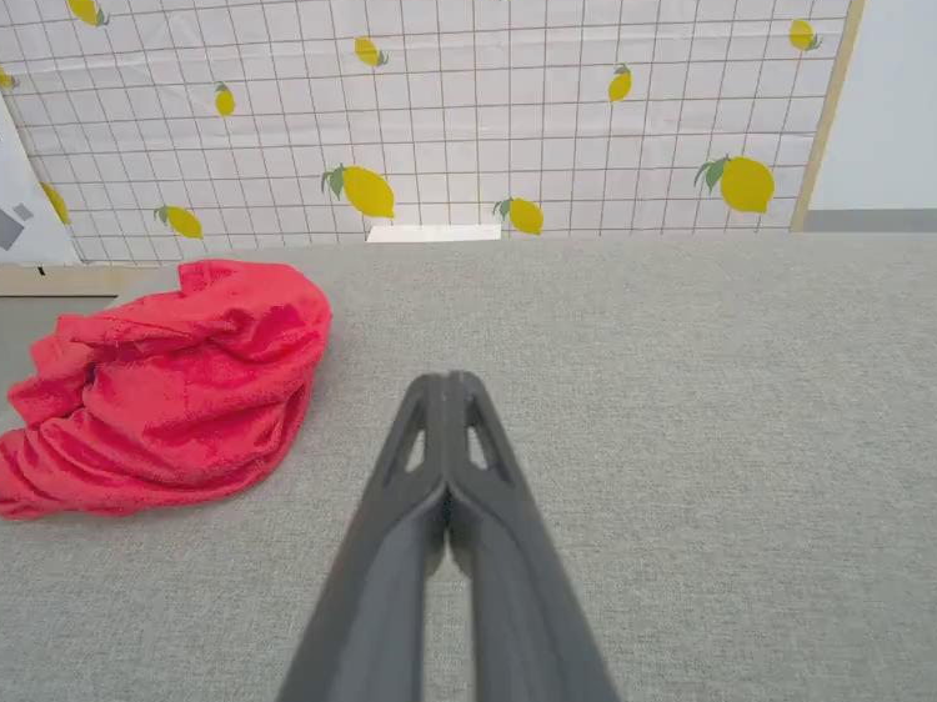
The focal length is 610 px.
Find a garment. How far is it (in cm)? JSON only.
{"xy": [160, 390], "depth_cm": 28.9}
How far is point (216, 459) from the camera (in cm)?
28.8
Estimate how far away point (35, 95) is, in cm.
97.3
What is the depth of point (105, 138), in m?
1.01
